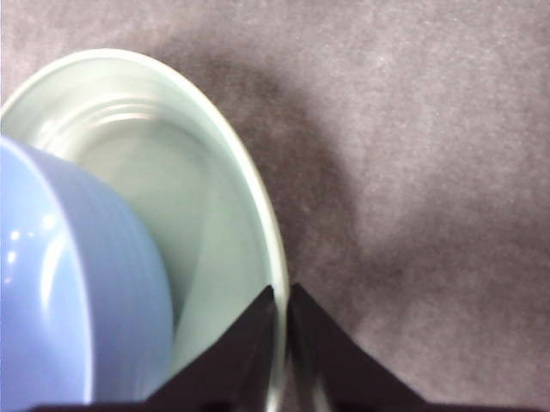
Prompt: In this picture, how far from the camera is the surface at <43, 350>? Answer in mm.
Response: 173 millimeters

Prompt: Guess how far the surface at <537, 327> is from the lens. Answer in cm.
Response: 10.9 centimeters

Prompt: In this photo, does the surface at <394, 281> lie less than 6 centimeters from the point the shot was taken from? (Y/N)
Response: N

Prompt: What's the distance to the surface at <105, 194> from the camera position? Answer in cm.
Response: 12.4 centimeters

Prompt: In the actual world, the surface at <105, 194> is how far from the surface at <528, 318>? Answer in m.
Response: 0.132 meters

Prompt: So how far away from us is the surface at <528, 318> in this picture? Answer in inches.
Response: 4.3 inches

